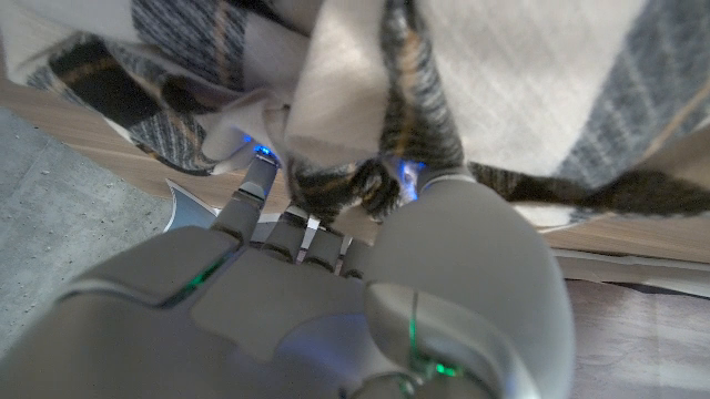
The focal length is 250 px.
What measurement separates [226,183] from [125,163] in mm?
153

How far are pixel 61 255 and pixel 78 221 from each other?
50 millimetres

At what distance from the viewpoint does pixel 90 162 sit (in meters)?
0.39

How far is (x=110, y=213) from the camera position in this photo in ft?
1.43

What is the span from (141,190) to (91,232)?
4.02 inches

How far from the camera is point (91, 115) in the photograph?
26.9 centimetres

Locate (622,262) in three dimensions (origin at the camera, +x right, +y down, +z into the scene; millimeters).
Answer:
(413, 79, 372)

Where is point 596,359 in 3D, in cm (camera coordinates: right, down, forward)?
(31.4, 18.2, 31.3)

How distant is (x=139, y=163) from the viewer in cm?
36.3

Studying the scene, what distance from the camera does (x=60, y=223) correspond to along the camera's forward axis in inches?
14.30

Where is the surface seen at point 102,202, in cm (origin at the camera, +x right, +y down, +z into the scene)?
(-42.4, -0.5, 41.9)

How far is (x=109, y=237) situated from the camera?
440mm

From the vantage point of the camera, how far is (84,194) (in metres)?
0.39

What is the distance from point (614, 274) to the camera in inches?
14.04

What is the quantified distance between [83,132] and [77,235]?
0.594 ft

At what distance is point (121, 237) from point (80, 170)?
0.452ft

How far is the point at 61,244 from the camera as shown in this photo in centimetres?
37.0
